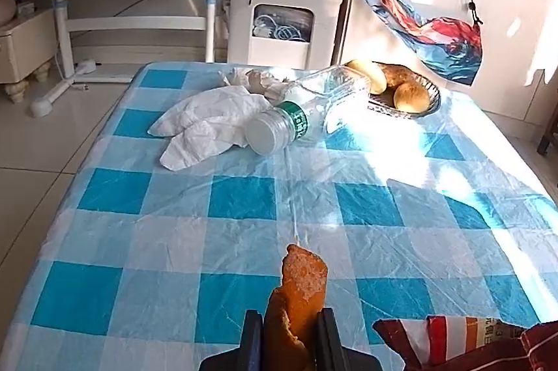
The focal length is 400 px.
For the red-and-white snack wrapper to get to the plastic bottle, it must be dragged across the image to the left.
the depth move for the plastic bottle to reach the red-and-white snack wrapper, relative to the camera, is closer
In image terms, the vertical direction the plastic bottle must move to reach the red-and-white snack wrapper is down.
